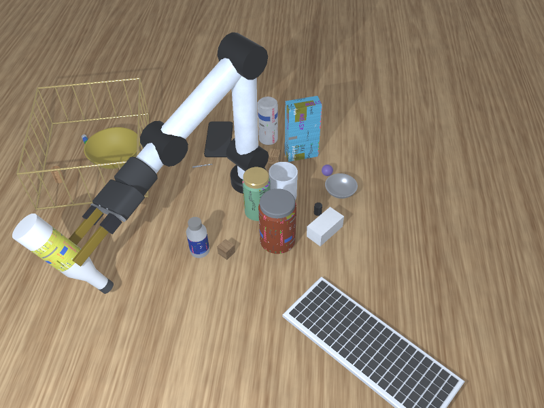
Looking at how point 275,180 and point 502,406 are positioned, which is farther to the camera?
point 275,180

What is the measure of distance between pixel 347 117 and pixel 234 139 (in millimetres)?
420

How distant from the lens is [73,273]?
3.476ft

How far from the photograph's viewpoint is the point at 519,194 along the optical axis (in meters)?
1.358

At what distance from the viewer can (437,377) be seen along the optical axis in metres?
1.024

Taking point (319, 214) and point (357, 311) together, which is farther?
point (319, 214)

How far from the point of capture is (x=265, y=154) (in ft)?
4.297

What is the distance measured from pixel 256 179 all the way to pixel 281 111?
43.8 centimetres

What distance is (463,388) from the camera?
40.40 inches

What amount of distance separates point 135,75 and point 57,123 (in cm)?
30.6

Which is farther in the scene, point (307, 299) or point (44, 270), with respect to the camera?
point (44, 270)

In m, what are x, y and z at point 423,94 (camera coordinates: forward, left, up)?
(1.636, -0.470, 0.338)

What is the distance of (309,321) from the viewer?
1.107 m

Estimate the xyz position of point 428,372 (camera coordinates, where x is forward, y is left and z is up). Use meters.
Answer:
(1.031, -0.306, -0.328)

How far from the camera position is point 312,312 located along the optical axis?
1.124 m

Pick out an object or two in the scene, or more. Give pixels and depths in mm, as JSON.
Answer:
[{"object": "bottle", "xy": [197, 238], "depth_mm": 1183}, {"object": "cube", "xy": [226, 249], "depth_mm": 1218}, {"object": "block", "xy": [325, 226], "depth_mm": 1245}, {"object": "jar", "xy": [277, 221], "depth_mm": 1147}]

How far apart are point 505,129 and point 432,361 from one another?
2.612 feet

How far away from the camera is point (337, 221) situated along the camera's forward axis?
1.256 metres
